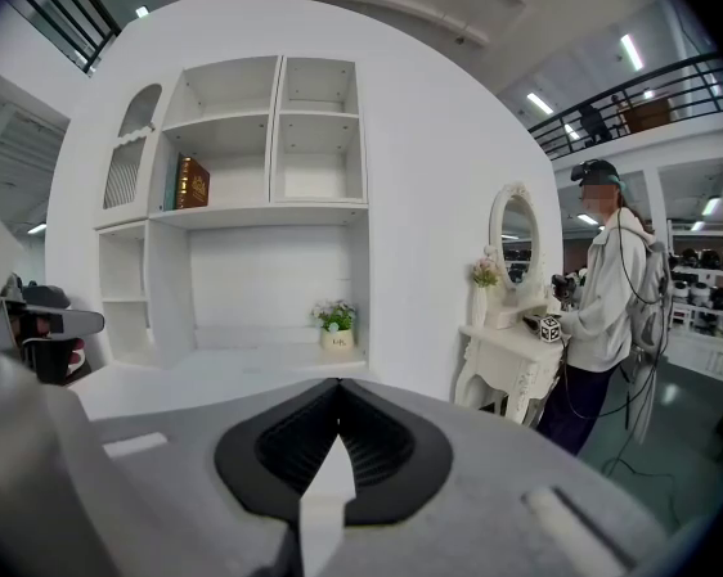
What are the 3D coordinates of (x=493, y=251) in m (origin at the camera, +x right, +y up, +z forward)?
(0.720, 0.198, 0.960)

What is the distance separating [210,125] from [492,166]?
1396 millimetres

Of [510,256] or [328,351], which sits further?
[510,256]

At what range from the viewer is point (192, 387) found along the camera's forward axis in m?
0.394

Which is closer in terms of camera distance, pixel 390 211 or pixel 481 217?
pixel 390 211

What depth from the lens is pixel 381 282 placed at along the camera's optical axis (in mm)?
820

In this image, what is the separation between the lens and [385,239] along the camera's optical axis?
803 mm

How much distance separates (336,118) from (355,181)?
218 millimetres

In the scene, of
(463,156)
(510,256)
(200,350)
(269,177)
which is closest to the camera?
(269,177)

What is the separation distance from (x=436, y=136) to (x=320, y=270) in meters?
0.899

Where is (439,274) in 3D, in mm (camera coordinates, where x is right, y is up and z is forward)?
(371, 66, 904)

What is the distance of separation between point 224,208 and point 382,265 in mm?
609

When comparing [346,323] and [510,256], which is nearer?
[346,323]

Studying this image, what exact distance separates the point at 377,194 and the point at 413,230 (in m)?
0.222

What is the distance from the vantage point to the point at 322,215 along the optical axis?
0.593 metres

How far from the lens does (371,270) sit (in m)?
0.569

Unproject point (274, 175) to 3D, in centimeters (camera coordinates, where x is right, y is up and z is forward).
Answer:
(-23.7, 31.8, 46.3)

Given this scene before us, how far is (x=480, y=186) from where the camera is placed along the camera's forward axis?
935 millimetres

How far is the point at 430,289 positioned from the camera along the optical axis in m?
0.899

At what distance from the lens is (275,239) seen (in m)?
0.699

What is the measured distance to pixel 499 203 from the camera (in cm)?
94.6

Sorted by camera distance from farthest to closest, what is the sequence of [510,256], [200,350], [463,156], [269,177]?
[510,256]
[463,156]
[200,350]
[269,177]

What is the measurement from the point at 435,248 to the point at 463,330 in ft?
1.493
